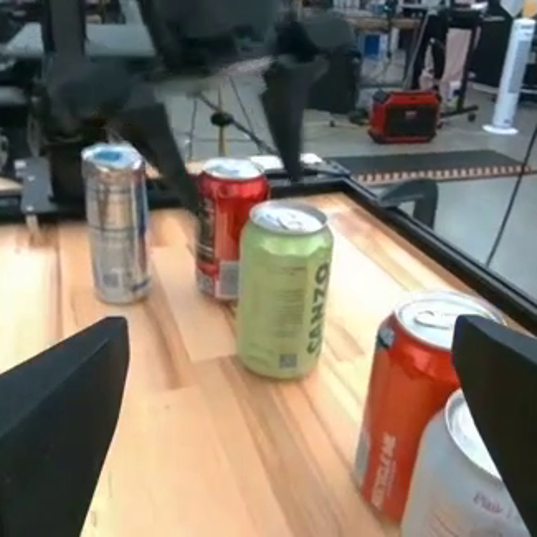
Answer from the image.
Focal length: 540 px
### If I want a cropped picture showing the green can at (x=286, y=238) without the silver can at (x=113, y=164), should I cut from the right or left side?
left

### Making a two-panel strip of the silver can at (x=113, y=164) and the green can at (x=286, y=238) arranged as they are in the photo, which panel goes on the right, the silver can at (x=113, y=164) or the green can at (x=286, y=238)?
the green can

